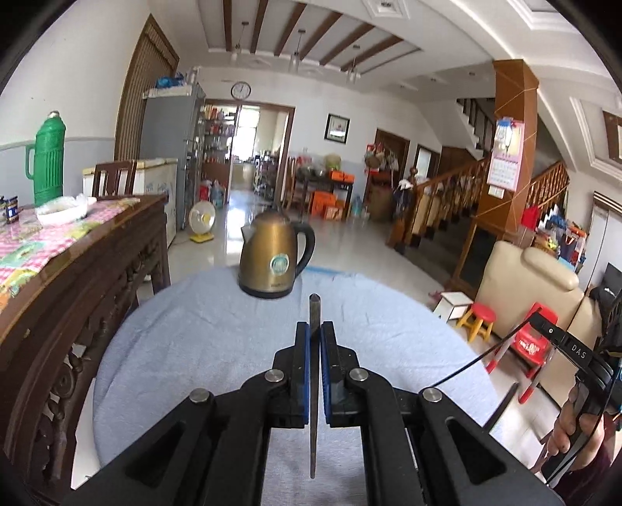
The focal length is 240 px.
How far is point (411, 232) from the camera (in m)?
3.162
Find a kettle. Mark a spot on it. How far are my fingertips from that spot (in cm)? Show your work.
Where the fingertips would meet: pixel (309, 329), depth ≈ 13.1 cm
Kettle: pixel (268, 267), depth ≈ 57.3 cm
Ahead = object depth - fingertip depth = 57.3 - 13.1 = 44.2 cm
Right of the fingertips ≈ -9.9 cm
Down from the fingertips ≈ -3.2 cm
Straight-line distance = √(ahead² + right² + down²) = √(44.2² + (-9.9)² + (-3.2)²) = 45.4 cm
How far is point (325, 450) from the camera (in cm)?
26.8
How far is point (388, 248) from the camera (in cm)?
328.9
